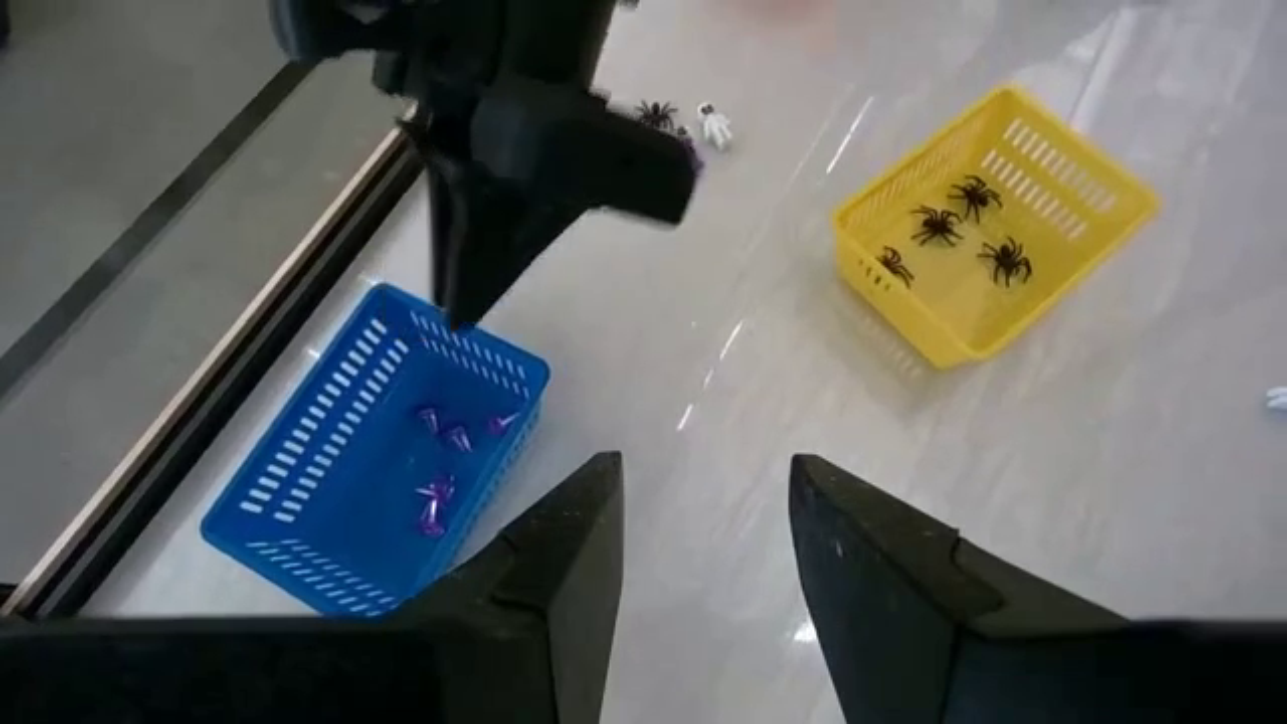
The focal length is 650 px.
Question: which way does the yellow basket near (1078, 204) need to move to get to the blue basket near (314, 513)? left or right?
Answer: left

Question: Pretend the robot grabs the blue basket near (314, 513) and brings it to the black toy spider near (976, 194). Does the gripper carry it left or right in the frame?
Answer: right

Question: If the gripper fingers can only open to 12 inches, is the yellow basket near (1078, 204) too wide to fit between them? True or false?
Answer: False

Question: Which direction on screen, down or up, brings the black toy spider to the blue basket near (314, 513)?
Answer: down

Question: is the blue basket near (314, 513) down or up from the yellow basket near (1078, 204) in the photo? one word answer
Answer: down

